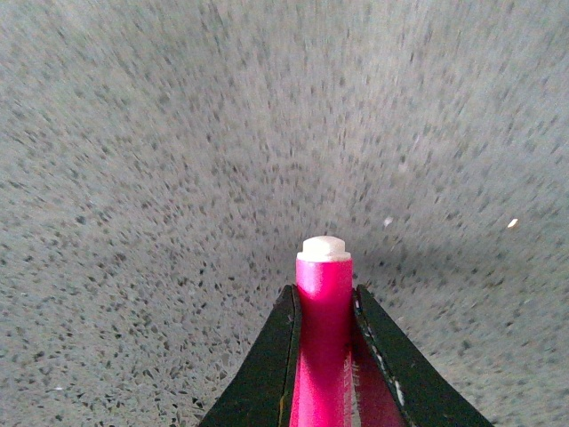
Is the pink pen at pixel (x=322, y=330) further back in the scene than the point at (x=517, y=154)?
no

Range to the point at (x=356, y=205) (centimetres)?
15.0 cm from the camera.

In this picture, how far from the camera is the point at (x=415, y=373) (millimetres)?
About 65 mm from the camera.

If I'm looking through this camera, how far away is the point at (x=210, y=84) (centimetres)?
The point at (x=210, y=84) sits about 15.4 cm away.

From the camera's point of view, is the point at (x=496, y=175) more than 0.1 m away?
yes

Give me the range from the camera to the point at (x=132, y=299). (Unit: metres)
0.148 m.

